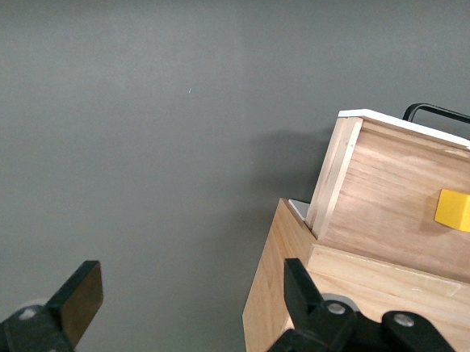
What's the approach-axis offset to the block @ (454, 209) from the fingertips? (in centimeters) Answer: Roughly 27.0 cm.
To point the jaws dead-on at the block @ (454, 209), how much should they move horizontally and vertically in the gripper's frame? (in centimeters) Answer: Move the gripper 34.7 cm right and 2.9 cm down.
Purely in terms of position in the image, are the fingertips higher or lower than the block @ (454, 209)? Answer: The fingertips are lower in the image.
